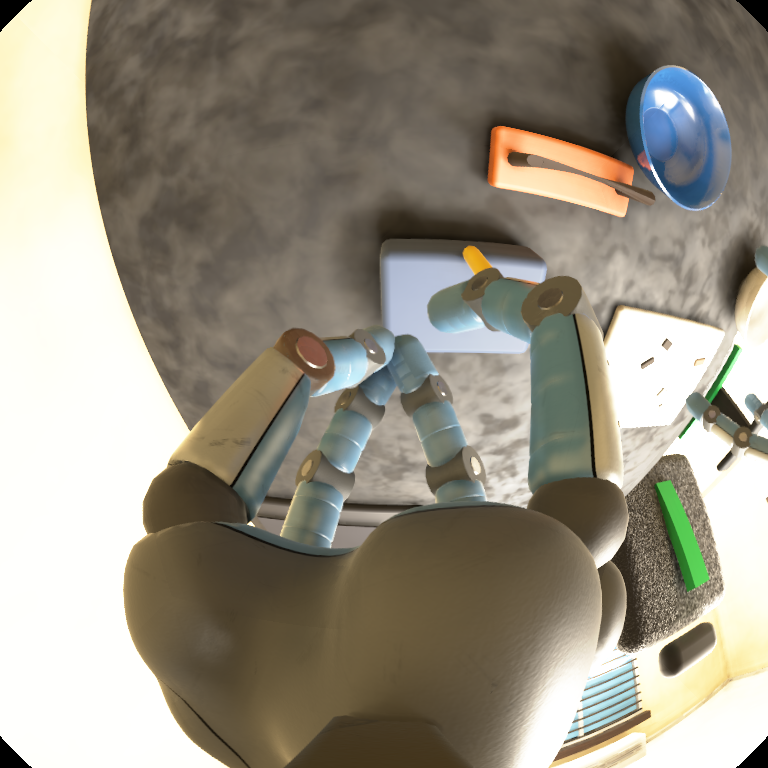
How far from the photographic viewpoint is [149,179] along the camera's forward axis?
188 millimetres

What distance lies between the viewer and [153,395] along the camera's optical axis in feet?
1.65

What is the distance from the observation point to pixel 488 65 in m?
0.14

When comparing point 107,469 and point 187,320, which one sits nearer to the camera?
point 187,320

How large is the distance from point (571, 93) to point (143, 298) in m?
0.46

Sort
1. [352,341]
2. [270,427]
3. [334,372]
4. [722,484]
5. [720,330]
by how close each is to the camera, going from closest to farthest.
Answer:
[270,427] < [334,372] < [352,341] < [720,330] < [722,484]

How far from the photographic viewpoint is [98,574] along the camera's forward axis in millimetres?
288

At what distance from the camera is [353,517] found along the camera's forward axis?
0.53 meters

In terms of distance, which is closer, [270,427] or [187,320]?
[270,427]

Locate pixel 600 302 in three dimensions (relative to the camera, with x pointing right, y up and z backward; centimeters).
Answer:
(22.3, 8.4, -26.3)

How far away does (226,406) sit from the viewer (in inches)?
2.67

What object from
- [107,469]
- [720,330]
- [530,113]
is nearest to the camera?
[530,113]

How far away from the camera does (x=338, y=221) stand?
231 mm

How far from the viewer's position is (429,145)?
187mm

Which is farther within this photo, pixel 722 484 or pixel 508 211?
pixel 722 484

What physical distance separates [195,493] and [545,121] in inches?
11.80

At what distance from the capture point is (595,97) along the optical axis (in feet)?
0.45

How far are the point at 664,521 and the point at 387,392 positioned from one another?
104.4 centimetres

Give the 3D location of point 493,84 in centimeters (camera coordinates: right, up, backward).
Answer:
(8.2, 22.3, -14.8)

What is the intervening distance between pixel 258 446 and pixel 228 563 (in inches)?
1.16

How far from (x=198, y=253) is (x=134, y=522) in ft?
1.65

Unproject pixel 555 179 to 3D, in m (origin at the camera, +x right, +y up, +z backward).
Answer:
(0.130, 0.155, -0.178)

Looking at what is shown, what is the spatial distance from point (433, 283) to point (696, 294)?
13.70 inches
